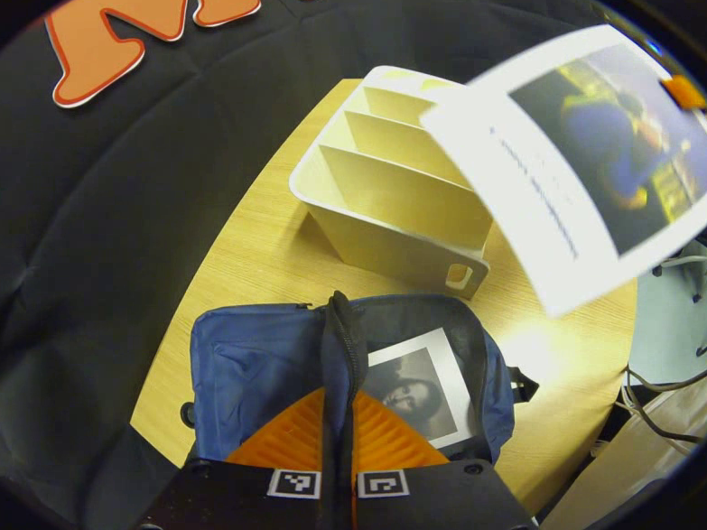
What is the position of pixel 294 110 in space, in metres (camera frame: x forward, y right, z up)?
(0.536, -0.119, 0.383)

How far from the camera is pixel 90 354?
0.265m

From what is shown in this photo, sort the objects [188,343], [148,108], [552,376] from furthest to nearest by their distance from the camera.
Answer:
[188,343], [552,376], [148,108]

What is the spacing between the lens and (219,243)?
18.97 inches

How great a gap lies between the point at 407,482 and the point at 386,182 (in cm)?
32.1

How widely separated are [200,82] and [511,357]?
61.4 centimetres

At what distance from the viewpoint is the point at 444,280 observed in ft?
1.140

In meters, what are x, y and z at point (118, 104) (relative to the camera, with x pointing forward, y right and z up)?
(0.192, -0.254, 0.212)

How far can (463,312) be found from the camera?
330 mm

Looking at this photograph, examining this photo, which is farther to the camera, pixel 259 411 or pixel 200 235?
pixel 200 235

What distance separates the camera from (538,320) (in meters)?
0.353

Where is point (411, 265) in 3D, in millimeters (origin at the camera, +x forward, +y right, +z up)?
(342, 70, -1)

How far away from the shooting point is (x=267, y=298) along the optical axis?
1.411 feet

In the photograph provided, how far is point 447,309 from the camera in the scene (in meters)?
0.339

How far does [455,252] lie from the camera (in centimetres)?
26.2

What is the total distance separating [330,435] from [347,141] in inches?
14.51

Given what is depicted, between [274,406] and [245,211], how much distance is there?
0.382m

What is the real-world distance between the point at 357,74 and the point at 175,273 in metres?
0.747

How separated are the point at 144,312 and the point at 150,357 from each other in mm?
115

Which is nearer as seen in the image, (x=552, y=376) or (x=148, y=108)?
(x=148, y=108)

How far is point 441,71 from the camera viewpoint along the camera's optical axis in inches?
24.64

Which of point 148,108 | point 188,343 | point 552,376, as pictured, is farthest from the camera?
point 188,343

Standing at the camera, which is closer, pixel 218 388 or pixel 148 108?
pixel 148 108
